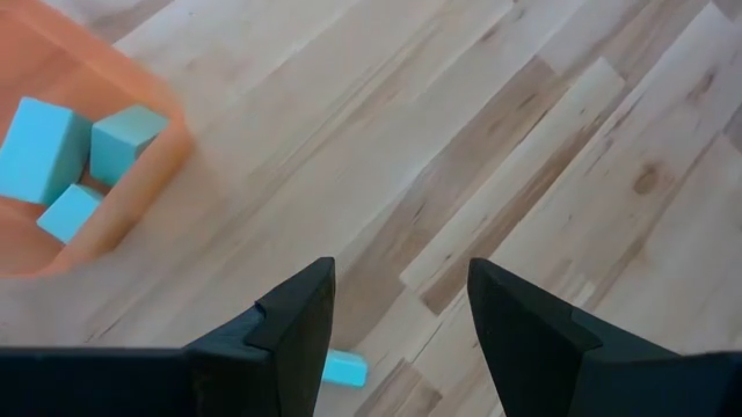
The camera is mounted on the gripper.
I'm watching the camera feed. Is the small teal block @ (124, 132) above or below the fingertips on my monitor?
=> above
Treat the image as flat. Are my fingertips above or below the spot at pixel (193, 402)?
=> above
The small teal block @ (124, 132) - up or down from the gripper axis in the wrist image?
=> up
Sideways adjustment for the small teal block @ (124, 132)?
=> left 171 mm
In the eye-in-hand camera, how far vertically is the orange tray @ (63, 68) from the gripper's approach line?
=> up 61 mm
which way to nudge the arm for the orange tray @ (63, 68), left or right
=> left
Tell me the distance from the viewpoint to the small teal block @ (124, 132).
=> 239 mm
